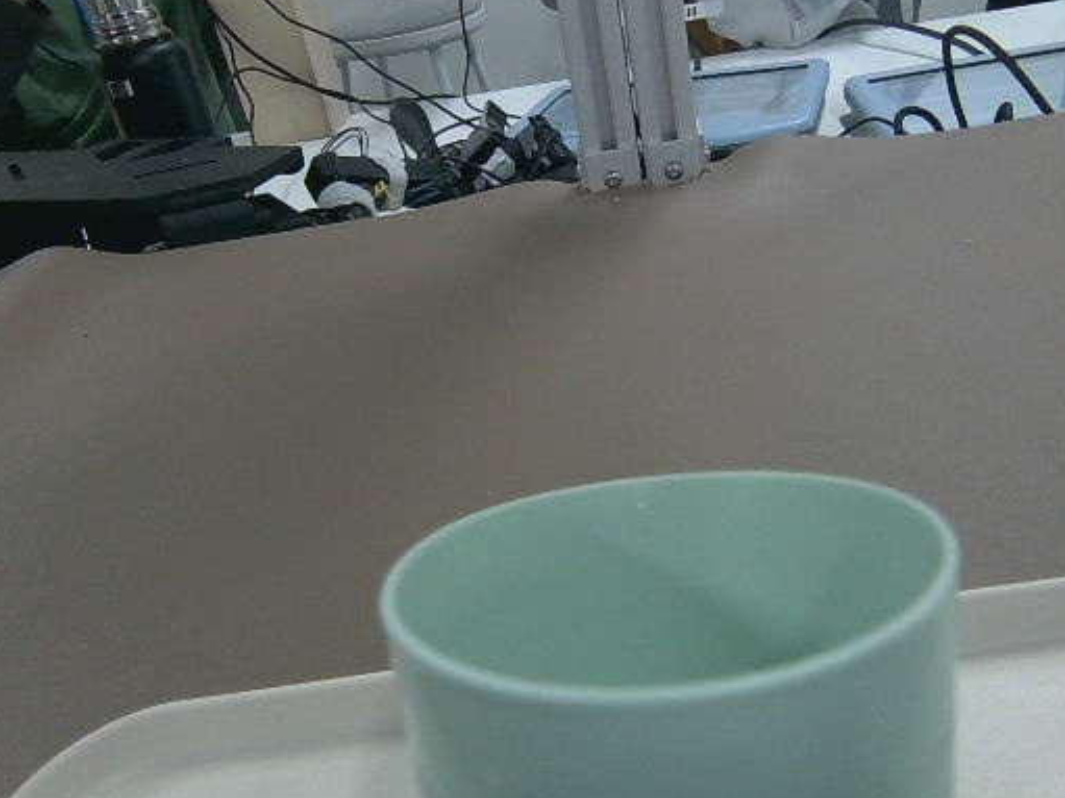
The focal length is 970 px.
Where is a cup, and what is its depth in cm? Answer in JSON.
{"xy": [674, 663], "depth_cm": 20.1}
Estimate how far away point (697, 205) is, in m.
0.498
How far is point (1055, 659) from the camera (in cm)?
22.4
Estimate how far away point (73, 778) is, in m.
0.227
